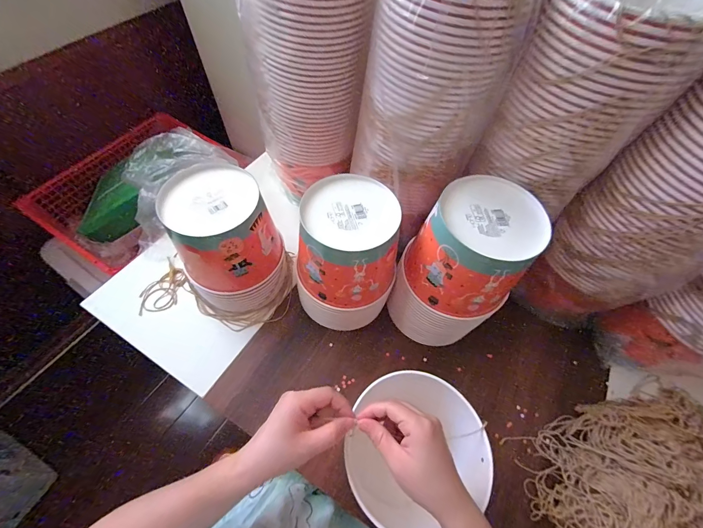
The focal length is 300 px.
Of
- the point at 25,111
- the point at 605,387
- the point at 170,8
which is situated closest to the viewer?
the point at 605,387

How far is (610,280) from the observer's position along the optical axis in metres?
0.421

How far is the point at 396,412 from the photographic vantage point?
0.294 meters

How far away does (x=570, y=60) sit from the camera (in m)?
0.285

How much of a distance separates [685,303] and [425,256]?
36.0 centimetres

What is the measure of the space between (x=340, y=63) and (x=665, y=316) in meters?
0.588

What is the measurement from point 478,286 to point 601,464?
338 mm

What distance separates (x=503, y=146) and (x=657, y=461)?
480 millimetres

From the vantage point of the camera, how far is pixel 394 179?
44.4 cm

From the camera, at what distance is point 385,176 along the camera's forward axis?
464 millimetres

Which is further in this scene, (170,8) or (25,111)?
(170,8)

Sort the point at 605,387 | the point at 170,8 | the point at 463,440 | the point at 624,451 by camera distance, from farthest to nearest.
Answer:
the point at 170,8
the point at 605,387
the point at 624,451
the point at 463,440

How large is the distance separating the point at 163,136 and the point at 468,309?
711 millimetres

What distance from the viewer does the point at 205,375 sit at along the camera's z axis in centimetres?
48.1

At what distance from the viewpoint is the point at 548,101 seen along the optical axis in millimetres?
319

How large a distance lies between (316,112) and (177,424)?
0.676 metres

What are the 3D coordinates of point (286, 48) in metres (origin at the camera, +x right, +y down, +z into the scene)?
(-0.088, -0.291, 0.411)

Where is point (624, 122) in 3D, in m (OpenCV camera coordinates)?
(0.274, -0.142, 0.305)

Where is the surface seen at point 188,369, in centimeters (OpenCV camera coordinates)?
(-26.0, 16.8, 48.4)

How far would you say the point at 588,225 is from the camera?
410mm

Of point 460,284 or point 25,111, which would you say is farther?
point 25,111

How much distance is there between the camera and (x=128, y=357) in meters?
0.603

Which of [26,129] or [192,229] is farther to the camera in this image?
[26,129]
